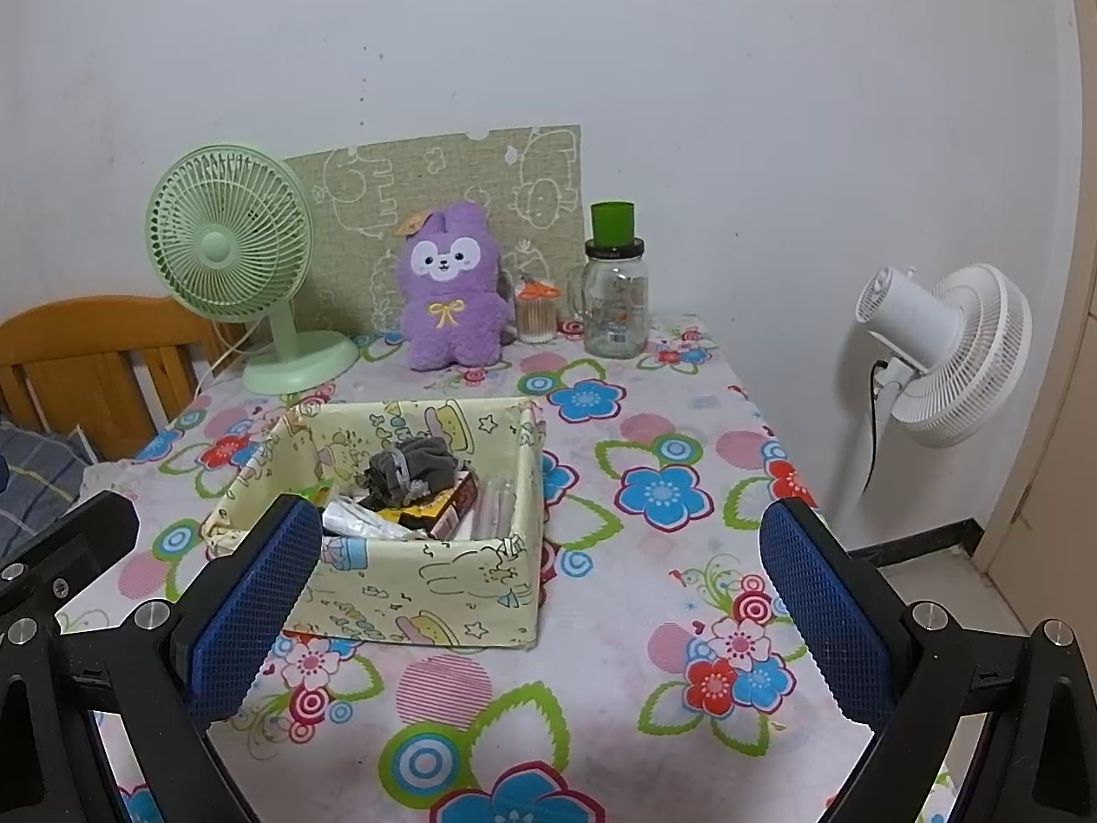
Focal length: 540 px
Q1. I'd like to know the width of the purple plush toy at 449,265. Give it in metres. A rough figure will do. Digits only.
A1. 0.13

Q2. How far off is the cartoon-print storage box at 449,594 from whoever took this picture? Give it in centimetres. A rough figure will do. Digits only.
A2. 27

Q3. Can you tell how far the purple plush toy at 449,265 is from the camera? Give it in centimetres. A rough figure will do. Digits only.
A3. 66

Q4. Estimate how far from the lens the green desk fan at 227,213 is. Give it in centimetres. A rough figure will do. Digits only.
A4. 50

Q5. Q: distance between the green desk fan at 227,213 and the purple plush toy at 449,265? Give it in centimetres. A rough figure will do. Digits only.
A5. 28

